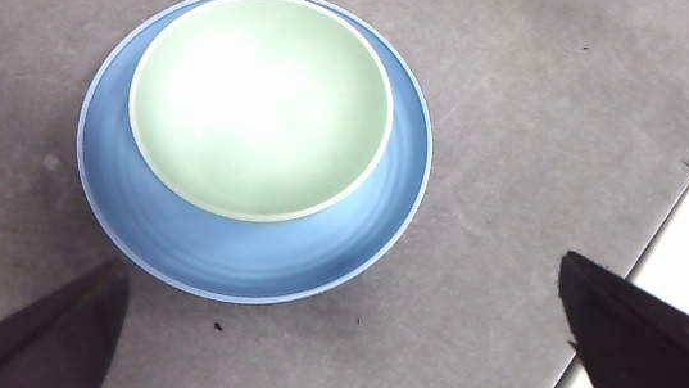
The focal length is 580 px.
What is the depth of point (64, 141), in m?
0.346
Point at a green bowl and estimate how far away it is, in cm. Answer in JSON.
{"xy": [262, 105], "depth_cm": 34.8}
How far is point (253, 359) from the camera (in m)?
0.307
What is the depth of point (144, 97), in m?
0.301
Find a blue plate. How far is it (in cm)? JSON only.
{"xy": [213, 256], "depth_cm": 29.7}
